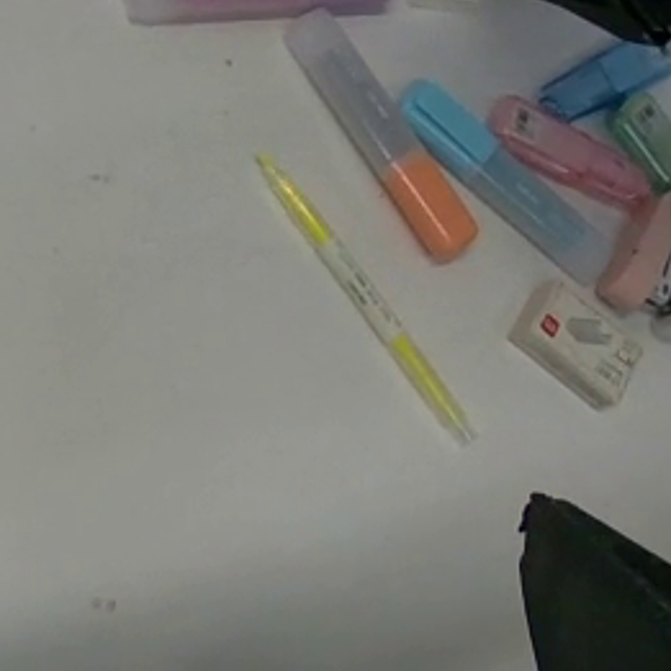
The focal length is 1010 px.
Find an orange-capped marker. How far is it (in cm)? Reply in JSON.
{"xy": [384, 163], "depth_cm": 41.8}
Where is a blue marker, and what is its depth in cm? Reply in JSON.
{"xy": [489, 168], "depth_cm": 43.4}
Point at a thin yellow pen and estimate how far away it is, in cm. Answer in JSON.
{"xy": [366, 299], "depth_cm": 41.1}
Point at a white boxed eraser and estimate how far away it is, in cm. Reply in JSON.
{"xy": [579, 340], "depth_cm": 43.1}
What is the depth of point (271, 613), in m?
0.379
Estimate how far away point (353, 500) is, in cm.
39.9
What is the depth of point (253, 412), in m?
0.391
